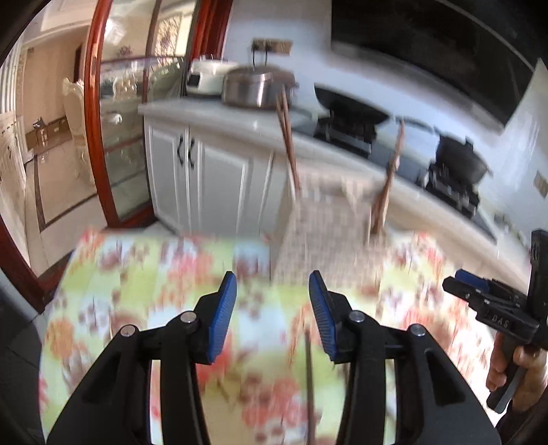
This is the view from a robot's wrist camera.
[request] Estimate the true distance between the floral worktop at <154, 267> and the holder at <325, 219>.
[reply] 0.239 metres.
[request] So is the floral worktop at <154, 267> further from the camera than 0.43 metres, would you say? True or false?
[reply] False.
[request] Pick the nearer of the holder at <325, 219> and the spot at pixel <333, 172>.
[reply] The holder at <325, 219>.
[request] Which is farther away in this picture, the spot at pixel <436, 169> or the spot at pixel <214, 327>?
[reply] The spot at pixel <436, 169>.
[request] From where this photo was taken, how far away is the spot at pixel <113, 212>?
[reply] 1.024 metres.
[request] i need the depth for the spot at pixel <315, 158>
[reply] 0.507 metres.
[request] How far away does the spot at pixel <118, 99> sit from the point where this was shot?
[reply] 0.740 metres.
